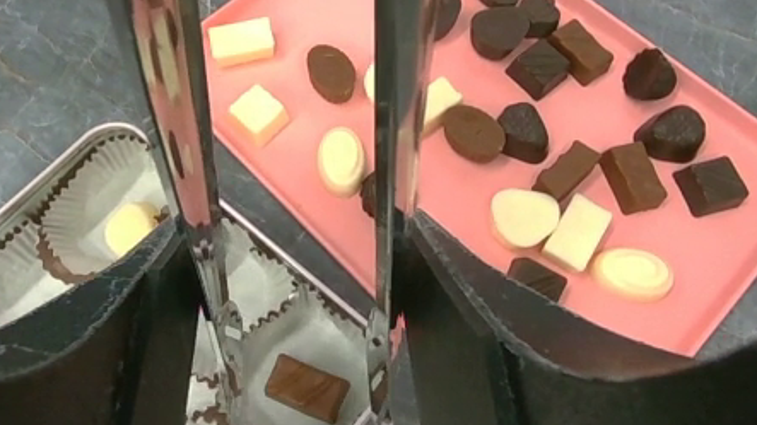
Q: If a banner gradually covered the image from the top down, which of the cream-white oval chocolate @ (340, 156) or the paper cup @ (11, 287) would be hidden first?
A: the cream-white oval chocolate
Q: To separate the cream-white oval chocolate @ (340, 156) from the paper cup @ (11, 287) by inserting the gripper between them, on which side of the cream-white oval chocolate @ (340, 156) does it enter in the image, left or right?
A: left
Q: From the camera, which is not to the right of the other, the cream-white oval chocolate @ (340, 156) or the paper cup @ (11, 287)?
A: the paper cup
